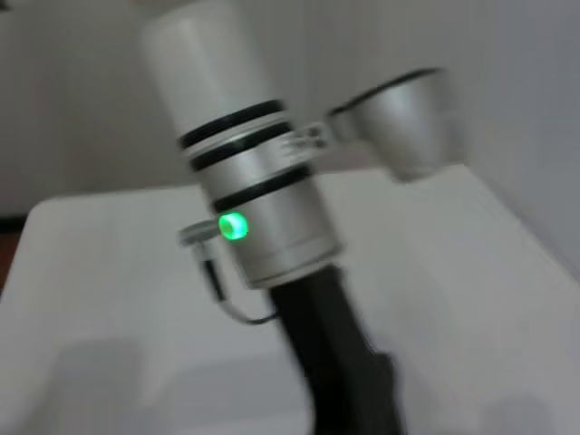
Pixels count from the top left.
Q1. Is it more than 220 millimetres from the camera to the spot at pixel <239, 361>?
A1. yes

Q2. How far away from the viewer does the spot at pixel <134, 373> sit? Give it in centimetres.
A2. 50.1 centimetres

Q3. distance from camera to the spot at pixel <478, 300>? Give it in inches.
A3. 21.7 inches

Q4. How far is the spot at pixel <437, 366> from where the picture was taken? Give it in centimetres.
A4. 49.0 centimetres

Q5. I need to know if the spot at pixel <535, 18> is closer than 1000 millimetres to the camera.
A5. yes

